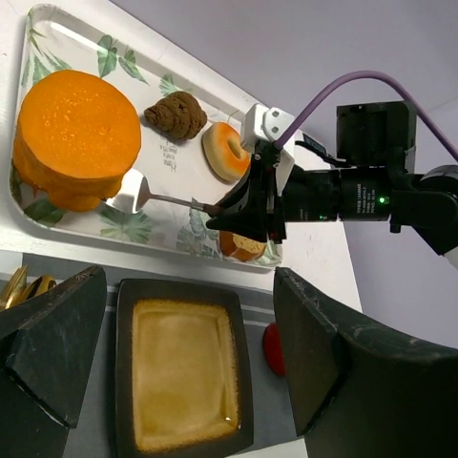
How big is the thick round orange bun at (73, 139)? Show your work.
Physical size ≈ 11.7 cm
Edges: (44, 191), (106, 82)
Apparent size = √((106 − 44)² + (191 − 82)²) = 125 px
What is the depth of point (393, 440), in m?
0.062
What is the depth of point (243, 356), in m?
0.495
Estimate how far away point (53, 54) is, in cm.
46.3
